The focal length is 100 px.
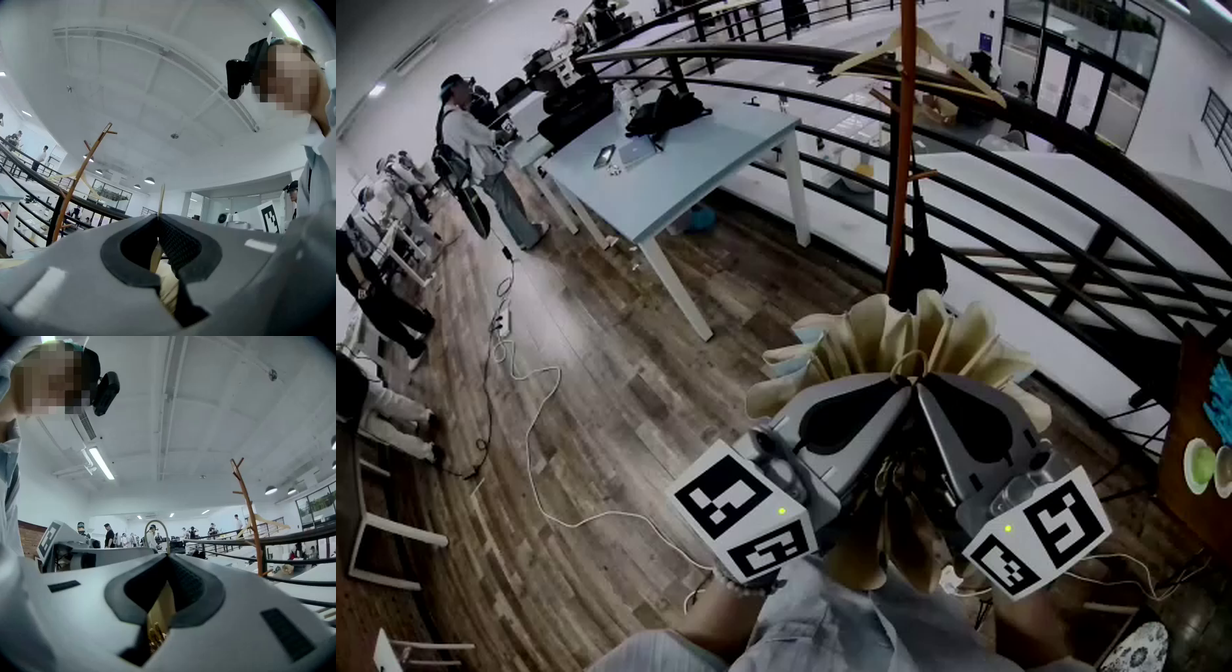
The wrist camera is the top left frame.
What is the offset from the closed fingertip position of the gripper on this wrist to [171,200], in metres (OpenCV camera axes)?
(0.197, 1.626, 4.759)

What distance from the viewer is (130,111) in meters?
2.74

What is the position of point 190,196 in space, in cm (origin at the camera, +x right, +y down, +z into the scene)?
(102.7, 131.3, 434.0)

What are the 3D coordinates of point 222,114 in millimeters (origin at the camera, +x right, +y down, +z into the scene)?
(1385, -1333, 2174)

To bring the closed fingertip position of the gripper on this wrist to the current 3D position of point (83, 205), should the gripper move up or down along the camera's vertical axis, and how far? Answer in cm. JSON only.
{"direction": "down", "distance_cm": 32.6}

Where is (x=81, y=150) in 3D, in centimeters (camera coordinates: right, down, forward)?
(-496.4, -99.8, 441.1)

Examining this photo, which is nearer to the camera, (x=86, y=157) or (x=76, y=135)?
(x=86, y=157)

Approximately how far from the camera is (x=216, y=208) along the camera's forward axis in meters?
4.41

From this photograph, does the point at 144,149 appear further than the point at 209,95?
Yes

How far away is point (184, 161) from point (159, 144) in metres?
1.42

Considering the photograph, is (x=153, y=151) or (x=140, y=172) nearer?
(x=153, y=151)

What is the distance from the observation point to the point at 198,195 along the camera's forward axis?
496.4 centimetres

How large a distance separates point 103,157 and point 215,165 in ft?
19.31

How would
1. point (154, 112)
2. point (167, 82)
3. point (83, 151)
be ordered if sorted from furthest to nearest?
point (83, 151)
point (154, 112)
point (167, 82)

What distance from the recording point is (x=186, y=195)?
4307 millimetres

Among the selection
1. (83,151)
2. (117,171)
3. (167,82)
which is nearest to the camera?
(167,82)

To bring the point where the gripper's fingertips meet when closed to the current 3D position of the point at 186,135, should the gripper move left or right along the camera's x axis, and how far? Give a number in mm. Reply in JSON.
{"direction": "right", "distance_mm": 609}

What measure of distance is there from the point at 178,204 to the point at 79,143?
603.8cm

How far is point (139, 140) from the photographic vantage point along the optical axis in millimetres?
3872

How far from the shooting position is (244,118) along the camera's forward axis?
1.93 m

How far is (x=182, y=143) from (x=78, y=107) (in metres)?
4.30

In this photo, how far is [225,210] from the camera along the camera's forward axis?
4028 millimetres

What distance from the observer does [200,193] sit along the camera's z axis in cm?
455.2

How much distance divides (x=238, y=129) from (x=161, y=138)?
2.50 m

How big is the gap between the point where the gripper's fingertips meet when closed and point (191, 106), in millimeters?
2723

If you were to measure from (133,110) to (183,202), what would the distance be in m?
4.00

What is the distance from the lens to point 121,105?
2557mm
